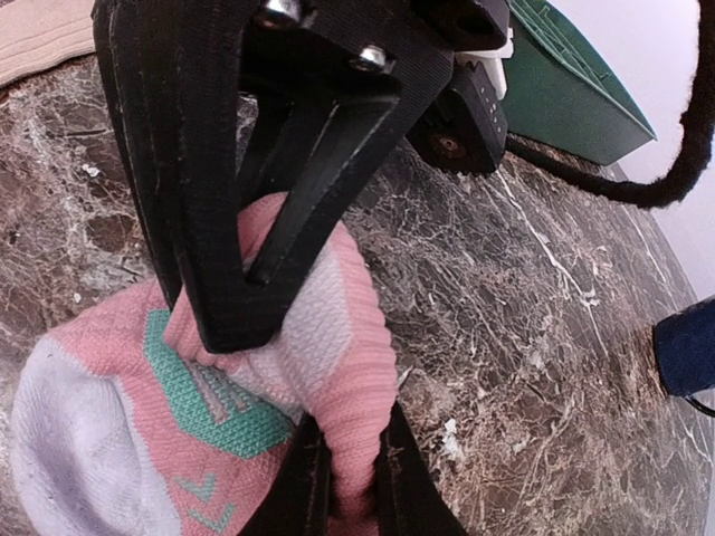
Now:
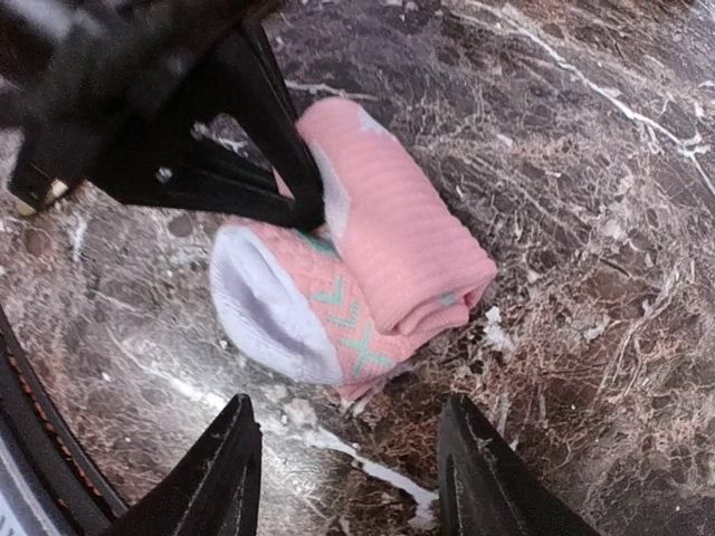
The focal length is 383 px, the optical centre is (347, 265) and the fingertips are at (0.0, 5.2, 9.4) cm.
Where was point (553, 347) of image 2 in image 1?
[492, 458]
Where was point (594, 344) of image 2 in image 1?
[519, 456]
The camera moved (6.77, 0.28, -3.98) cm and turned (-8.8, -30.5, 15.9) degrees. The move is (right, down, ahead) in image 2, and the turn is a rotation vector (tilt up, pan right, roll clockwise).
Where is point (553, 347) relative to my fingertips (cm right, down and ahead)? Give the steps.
Same point in image 1: (492, 458)
Lens distortion: large, but it mostly cancels out here
Without the rotation = (492, 458) rotated by (8.8, 30.5, -15.9) degrees = (869, 365)
Disparity in x = 869 - 553 = 316 px
Pixels from centre = 869 - 347 = 522 px
Depth = (focal length * move right - pixels from centre * move ahead) / disparity = (383 * 6.77 - 522 * (-3.98)) / 316 = (2592.91 - (-2077.56)) / 316 = 4670.47 / 316 = 14.8 cm
Right of the camera ≈ 9.0 cm
Down from the camera ≈ 3.6 cm
From the fingertips = (right, down, depth) - fingertips = (9.0, 3.6, 14.8) - (0.0, 5.2, 9.4) = (9.0, -1.6, 5.4) cm
Would the fingertips close on that exact spot? no
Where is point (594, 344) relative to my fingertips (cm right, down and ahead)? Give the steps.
Same point in image 1: (519, 456)
Lens distortion: large, but it mostly cancels out here
Without the rotation = (519, 456) rotated by (8.8, 30.5, -15.9) degrees = (932, 359)
Disparity in x = 932 - 594 = 338 px
Pixels from centre = 932 - 347 = 585 px
Depth = (focal length * move right - pixels from centre * move ahead) / disparity = (383 * 6.77 - 585 * (-3.98)) / 338 = (2592.91 - (-2328.3)) / 338 = 4921.21 / 338 = 14.6 cm
Right of the camera ≈ 11.2 cm
Down from the camera ≈ 3.6 cm
From the fingertips = (right, down, depth) - fingertips = (11.2, 3.6, 14.6) - (0.0, 5.2, 9.4) = (11.2, -1.6, 5.2) cm
Would the fingertips close on that exact spot? no
